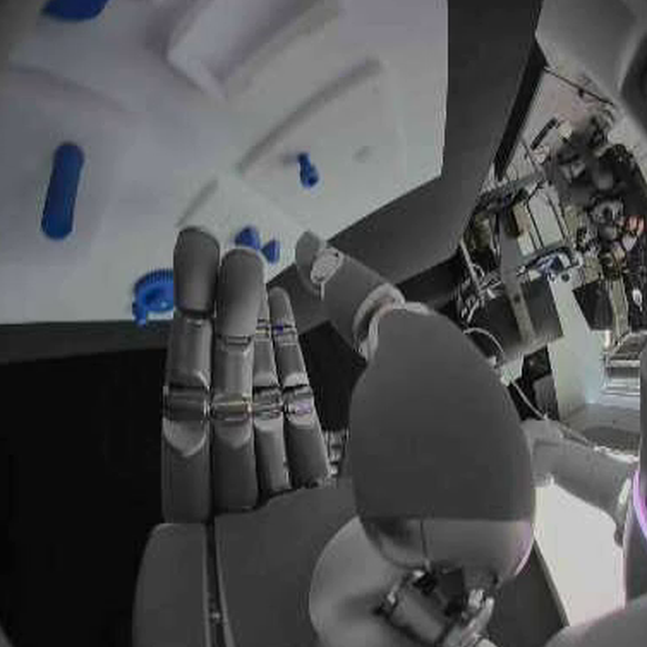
Query: Compared with the spot at pixel (302,187), is the spot at pixel (453,241) closer to the camera?
Result: Nope.
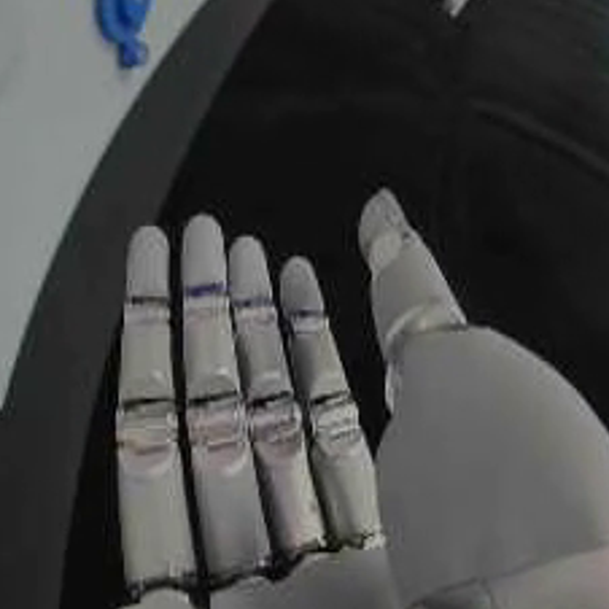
Query: Compared with the spot at pixel (181,66), is the spot at pixel (171,17) closer to the camera?
Result: Yep.
